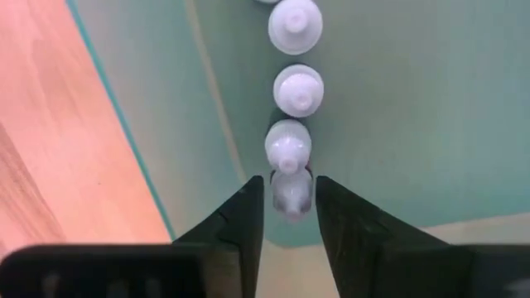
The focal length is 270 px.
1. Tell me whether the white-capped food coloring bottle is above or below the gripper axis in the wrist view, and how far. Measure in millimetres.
Up by 4 mm
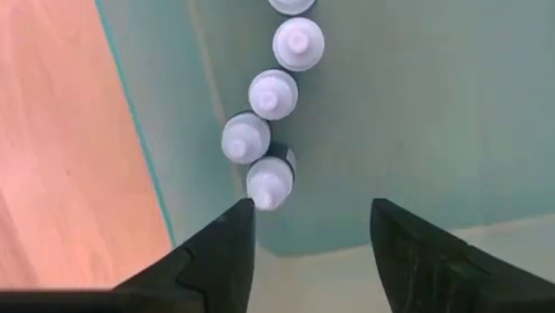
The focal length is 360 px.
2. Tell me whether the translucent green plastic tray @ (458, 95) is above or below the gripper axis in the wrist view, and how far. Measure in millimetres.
Up by 29 mm
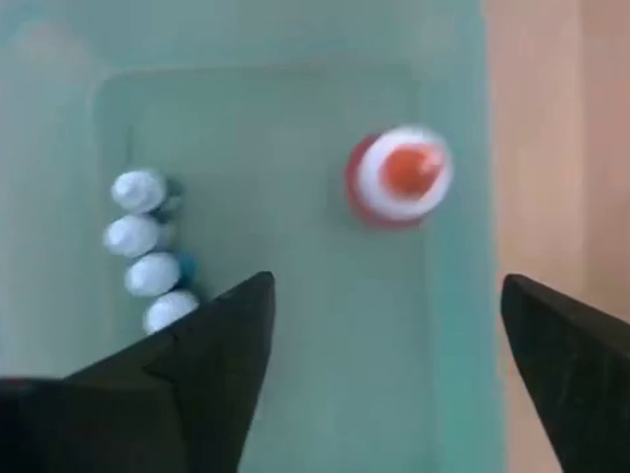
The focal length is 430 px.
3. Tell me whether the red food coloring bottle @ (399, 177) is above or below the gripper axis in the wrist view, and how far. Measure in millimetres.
Up by 27 mm
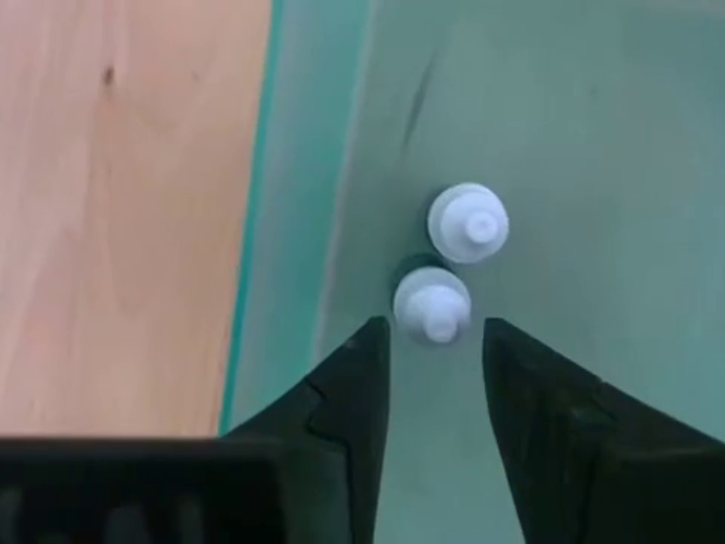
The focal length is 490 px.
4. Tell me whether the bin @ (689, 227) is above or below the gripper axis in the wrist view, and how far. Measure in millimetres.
Up by 19 mm
